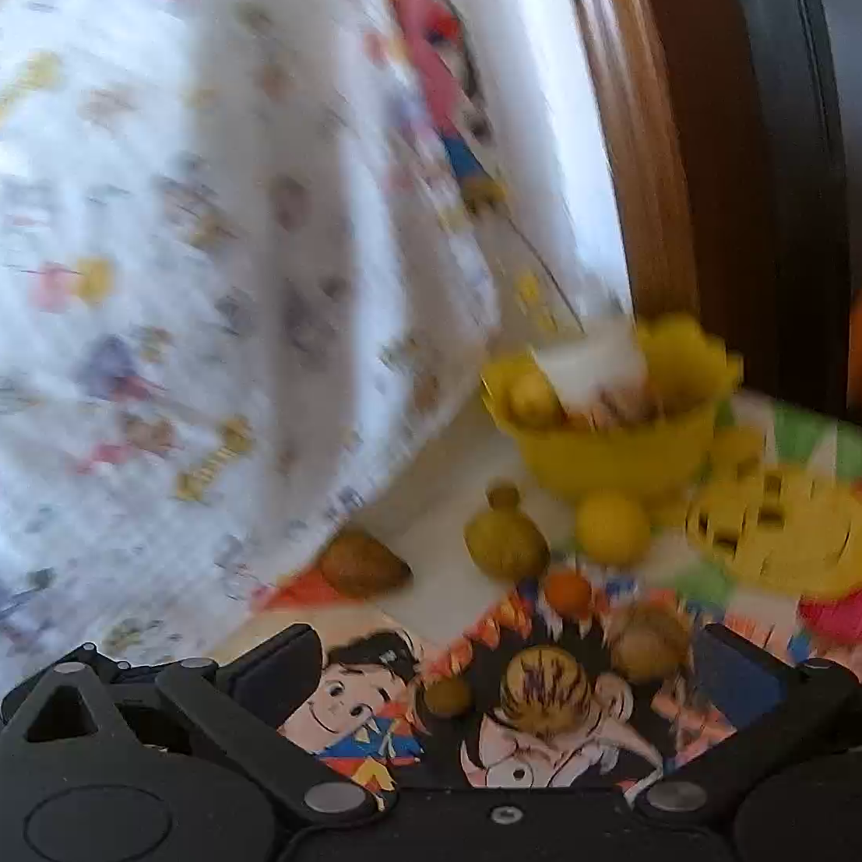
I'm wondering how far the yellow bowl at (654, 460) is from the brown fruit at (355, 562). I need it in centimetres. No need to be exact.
24 centimetres

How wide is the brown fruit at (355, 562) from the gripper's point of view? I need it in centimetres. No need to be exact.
6 centimetres

